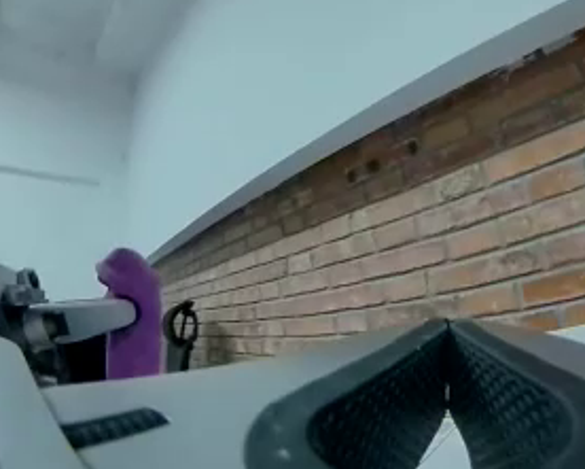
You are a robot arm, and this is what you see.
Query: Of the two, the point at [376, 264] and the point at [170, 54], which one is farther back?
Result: The point at [170, 54] is the farther one.
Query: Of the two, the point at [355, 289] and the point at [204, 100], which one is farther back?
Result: The point at [204, 100] is the farther one.
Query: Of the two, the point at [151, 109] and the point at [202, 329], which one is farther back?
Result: The point at [151, 109] is the farther one.
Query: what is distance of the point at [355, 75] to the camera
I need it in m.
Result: The camera is 0.60 m from the point at [355, 75].
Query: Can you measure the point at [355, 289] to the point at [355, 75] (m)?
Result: Roughly 0.50 m in a straight line.
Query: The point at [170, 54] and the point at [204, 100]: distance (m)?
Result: Close to 1.00 m.
